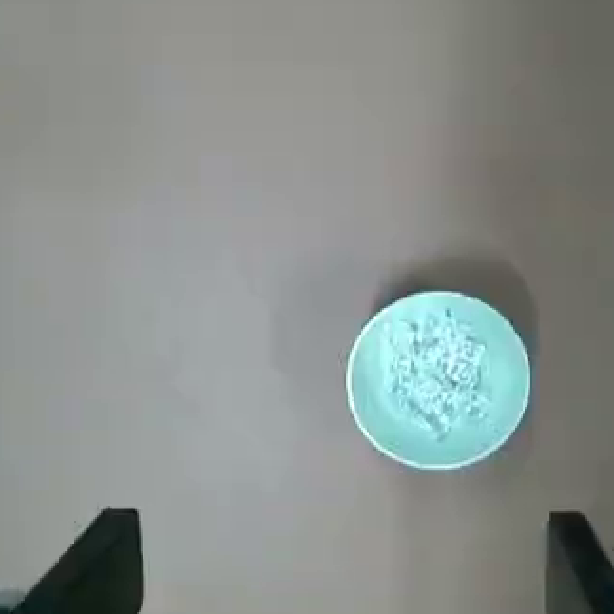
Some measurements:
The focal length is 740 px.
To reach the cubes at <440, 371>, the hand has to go right.
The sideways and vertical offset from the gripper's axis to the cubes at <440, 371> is 2 in to the right and 3 in down.
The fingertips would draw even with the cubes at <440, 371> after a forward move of 16 in.
